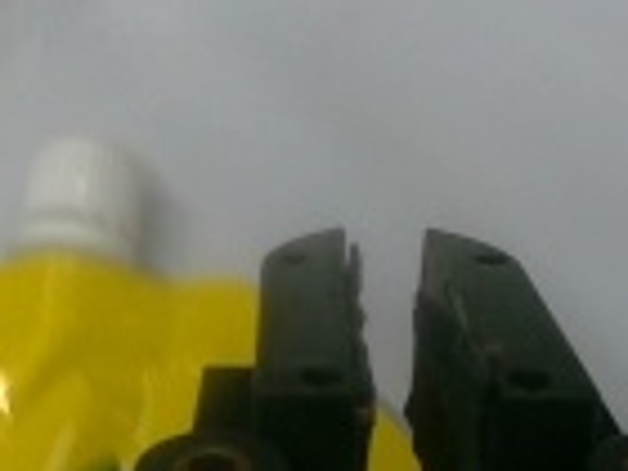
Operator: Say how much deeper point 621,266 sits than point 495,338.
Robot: 8.7 centimeters
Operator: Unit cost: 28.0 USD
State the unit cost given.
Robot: 28.0 USD
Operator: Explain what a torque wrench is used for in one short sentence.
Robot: It tightens bolts and nuts to a specific torque.
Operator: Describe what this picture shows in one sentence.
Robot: A dark two-fingered gripper is held open over a pale surface, partly in front of a shiny yellow pouch-like object with a white cap.
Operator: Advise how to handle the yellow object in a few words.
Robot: Grip gently, avoid squeezing hard
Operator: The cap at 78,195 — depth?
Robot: 16.7 centimeters
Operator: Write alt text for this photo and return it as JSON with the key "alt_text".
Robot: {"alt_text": "Blurry close-up of two black gripper fingers beside a glossy yellow pouch with a white cap on a light grey surface"}
